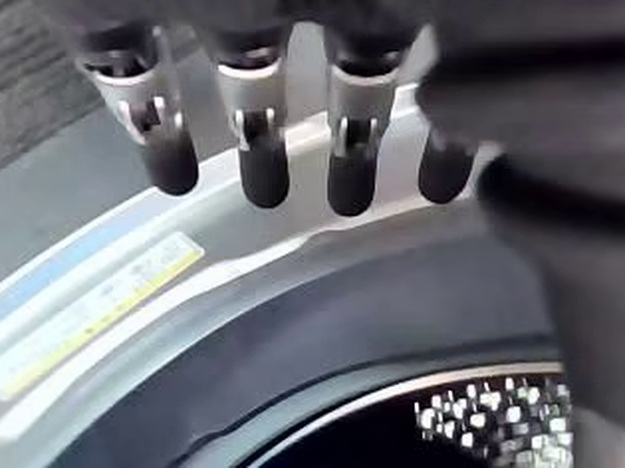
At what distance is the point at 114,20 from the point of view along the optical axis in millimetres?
81

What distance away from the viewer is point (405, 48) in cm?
11.1

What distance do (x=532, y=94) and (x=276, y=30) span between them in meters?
0.08

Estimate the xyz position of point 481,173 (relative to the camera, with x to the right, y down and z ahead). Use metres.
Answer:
(0.018, -0.006, 0.066)

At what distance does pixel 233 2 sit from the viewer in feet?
0.23

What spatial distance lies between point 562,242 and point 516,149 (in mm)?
10

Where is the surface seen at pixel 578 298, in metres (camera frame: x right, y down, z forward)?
(0.027, 0.007, 0.061)

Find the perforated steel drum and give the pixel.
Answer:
(500, 409)

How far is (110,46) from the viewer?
0.12 m

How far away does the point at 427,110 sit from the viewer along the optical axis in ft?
0.19

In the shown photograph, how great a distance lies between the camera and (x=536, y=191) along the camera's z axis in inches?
2.32

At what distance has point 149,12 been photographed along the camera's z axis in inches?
2.99

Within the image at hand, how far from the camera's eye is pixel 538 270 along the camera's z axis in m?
0.06
